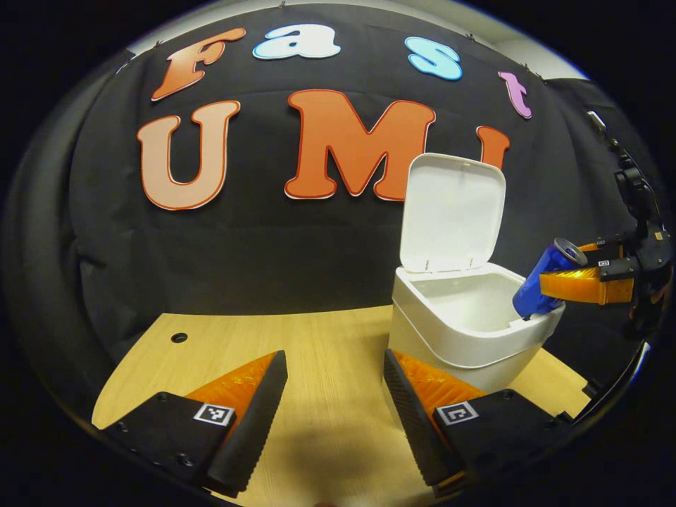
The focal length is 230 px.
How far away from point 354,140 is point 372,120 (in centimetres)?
7.8

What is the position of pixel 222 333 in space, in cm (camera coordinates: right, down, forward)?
(-32.6, 25.6, 54.2)

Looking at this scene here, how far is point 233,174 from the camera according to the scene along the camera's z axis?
1.464 feet

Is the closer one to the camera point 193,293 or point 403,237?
point 403,237

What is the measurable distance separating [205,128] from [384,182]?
1.503 ft

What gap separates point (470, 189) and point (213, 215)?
21.19 inches

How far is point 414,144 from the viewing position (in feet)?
1.600

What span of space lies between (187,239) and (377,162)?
0.523 m

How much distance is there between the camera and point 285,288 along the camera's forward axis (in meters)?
0.602

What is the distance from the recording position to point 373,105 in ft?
1.409

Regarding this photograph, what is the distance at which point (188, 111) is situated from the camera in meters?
0.347

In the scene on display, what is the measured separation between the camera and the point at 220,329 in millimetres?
555

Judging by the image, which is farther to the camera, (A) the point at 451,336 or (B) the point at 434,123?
(B) the point at 434,123

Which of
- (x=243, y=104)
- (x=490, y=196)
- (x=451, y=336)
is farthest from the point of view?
(x=243, y=104)

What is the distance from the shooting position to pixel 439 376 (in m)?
0.101

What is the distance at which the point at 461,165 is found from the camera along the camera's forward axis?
11.30 inches

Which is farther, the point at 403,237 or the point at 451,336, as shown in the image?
the point at 403,237

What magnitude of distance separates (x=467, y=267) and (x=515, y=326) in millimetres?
209

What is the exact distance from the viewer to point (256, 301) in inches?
23.81

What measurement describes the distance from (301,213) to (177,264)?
15.03 inches

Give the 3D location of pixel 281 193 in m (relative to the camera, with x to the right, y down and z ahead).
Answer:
(-0.129, -0.158, 0.490)

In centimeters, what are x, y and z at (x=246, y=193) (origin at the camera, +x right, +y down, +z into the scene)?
(-21.0, -15.7, 47.2)

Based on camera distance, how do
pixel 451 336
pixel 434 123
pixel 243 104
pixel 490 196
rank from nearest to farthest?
1. pixel 451 336
2. pixel 490 196
3. pixel 243 104
4. pixel 434 123
